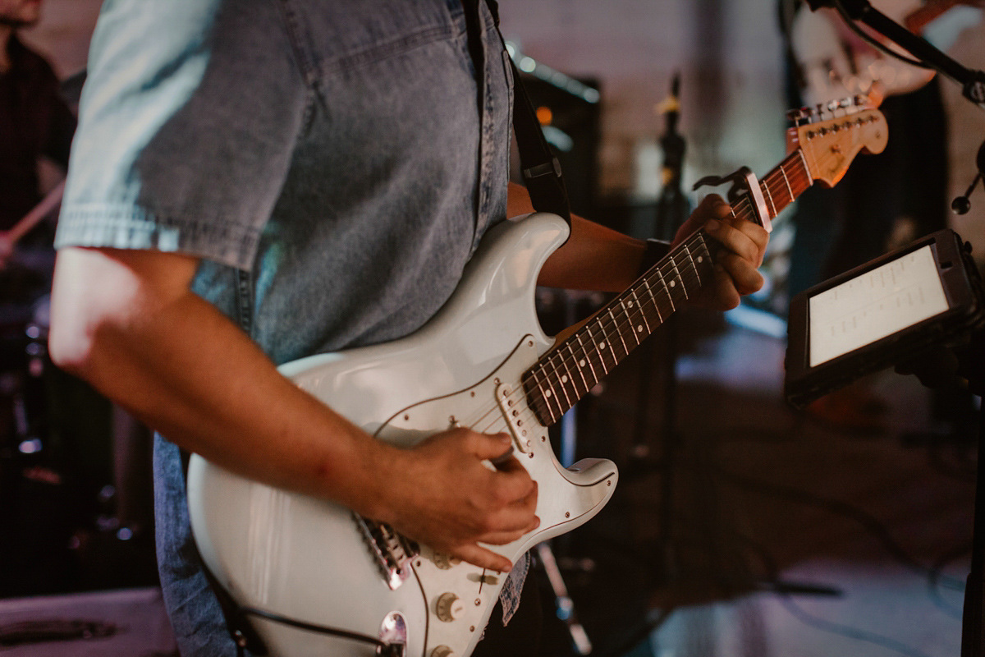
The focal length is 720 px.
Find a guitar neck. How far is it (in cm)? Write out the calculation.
Pixel: (645, 305)
Endpoints: (531, 405), (804, 163)
Size in the image = sqrt((804 - 531)**2 + (405 - 163)**2) = 365 px
Physical size ~ 46.0 cm
Distance = focal length * physical size / size in the image = 720 * 46.0 / 365 = 90.7 cm
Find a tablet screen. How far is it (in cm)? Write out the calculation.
Pixel: (875, 305)
Endpoints: (809, 339), (936, 273)
Size in the image = sqrt((936 - 809)**2 + (339 - 273)**2) = 143 px
Physical size ~ 15.7 cm
Distance = focal length * physical size / size in the image = 720 * 15.7 / 143 = 79.0 cm
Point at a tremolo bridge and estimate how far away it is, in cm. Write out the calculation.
Pixel: (388, 549)
Endpoints: (356, 513), (407, 576)
Size in the image = sqrt((407 - 356)**2 + (576 - 513)**2) = 81 px
Physical size ~ 7.7 cm
Distance = focal length * physical size / size in the image = 720 * 7.7 / 81 = 68.4 cm
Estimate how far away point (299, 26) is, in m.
0.571
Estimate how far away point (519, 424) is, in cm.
78.8
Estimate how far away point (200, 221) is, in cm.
53.5
